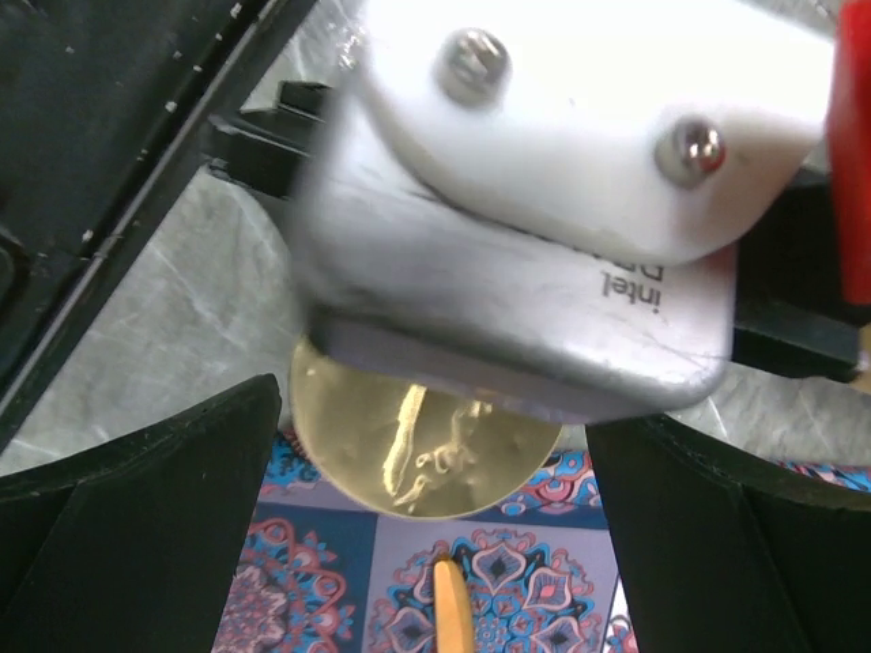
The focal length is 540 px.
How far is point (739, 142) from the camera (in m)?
0.050
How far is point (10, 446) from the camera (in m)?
0.213
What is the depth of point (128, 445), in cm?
9.4
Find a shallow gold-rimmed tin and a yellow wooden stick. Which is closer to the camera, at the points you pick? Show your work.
Shallow gold-rimmed tin: at (415, 452), depth ≈ 15.9 cm
Yellow wooden stick: at (455, 633), depth ≈ 24.1 cm
Compare the depths: 15.9 < 24.1
Closer: shallow gold-rimmed tin
